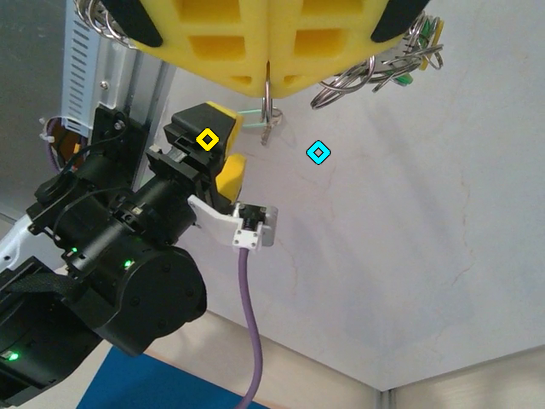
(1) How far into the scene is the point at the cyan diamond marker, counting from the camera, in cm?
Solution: 40.7
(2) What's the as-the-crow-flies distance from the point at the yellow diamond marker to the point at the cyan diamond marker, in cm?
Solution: 16.5
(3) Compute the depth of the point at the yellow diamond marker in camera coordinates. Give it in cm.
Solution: 28.4
